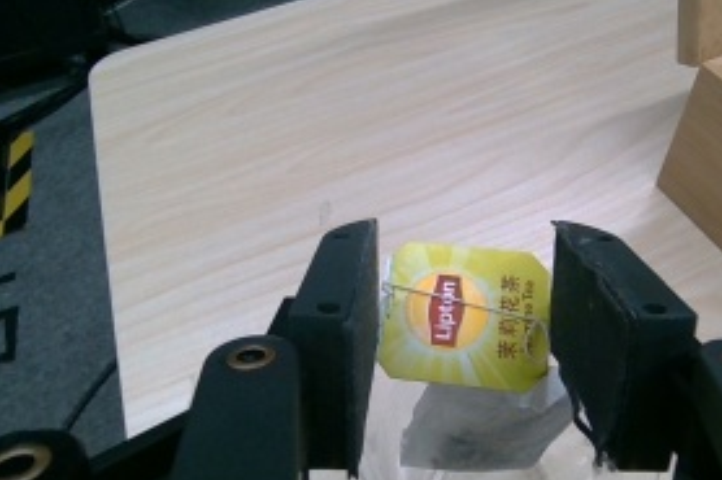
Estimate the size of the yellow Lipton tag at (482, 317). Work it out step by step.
Real size ≈ 3.0 cm
Endpoints: (392, 308), (547, 324)
Apparent size = √((547 - 392)² + (324 - 308)²) = 156 px
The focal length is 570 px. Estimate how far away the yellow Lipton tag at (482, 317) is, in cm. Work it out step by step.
Depth = focal length · real size / apparent size = 570 · 3.0 / 156 = 11.0 cm
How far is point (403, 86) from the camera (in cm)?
36.1
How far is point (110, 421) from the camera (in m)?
0.93
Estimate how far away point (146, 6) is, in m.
1.75
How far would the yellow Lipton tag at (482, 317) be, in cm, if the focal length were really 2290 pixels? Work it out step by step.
Depth = focal length · real size / apparent size = 2290 · 3.0 / 156 = 44.0 cm
